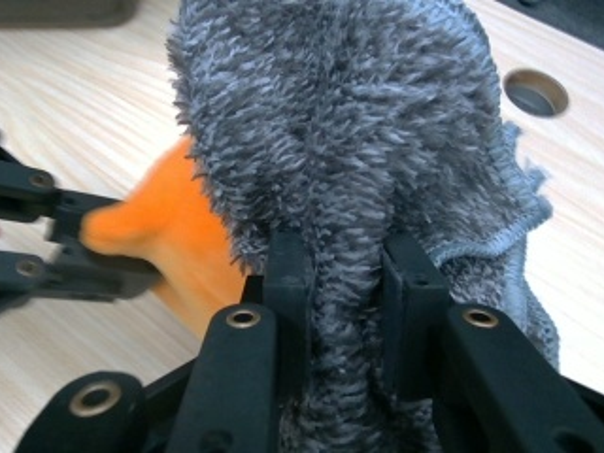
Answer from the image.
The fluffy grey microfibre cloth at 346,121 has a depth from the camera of 8.5 centimetres.
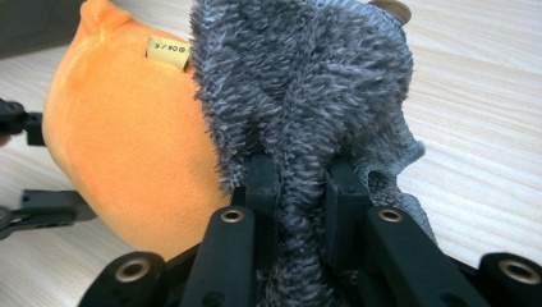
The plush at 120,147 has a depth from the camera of 12.9 centimetres.
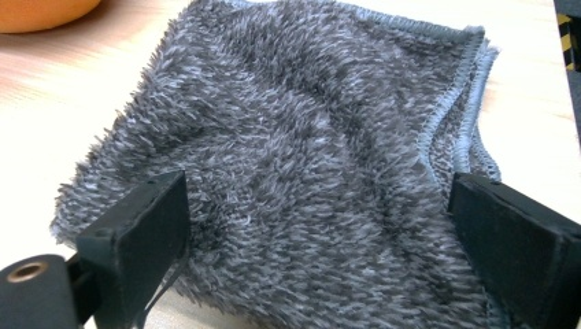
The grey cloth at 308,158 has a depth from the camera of 10.3 centimetres.
